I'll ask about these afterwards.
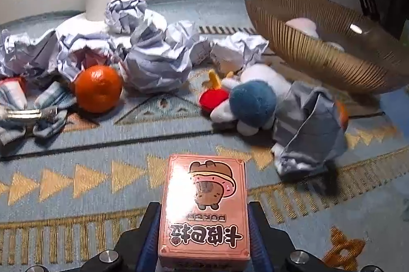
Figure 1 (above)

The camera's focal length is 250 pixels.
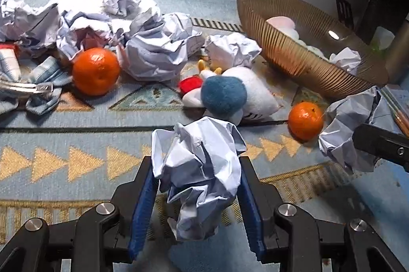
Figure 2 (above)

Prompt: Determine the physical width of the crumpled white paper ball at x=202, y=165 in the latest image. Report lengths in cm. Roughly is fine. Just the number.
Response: 4

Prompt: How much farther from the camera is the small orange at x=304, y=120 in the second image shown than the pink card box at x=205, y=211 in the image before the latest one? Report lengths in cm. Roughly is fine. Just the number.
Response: 11

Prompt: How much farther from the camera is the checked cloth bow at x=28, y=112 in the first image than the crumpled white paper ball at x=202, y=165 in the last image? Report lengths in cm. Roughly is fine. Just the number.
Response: 7

